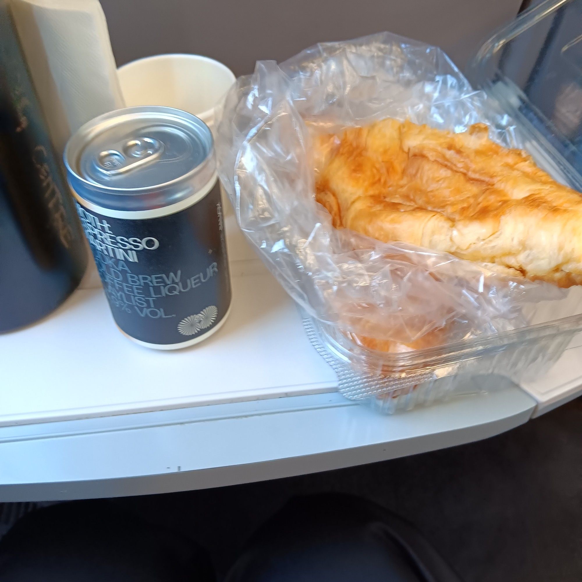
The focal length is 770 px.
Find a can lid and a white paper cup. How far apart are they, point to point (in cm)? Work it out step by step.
Can lid: at (139, 158), depth ≈ 27.1 cm
White paper cup: at (178, 87), depth ≈ 36.7 cm
Offset in the image plane ≈ 5.0 cm
Depth offset = 36.7 - 27.1 = 9.6 cm
Total distance = √(offset in the image plane² + depth offset²) = √(5.0² + 9.6²) = 10.8 cm
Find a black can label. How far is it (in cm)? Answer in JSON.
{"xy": [163, 270], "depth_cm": 27.8}
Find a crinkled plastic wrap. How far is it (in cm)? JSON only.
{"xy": [344, 260], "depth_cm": 27.7}
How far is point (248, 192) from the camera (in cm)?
29.0
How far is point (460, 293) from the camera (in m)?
0.275
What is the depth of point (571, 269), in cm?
26.4
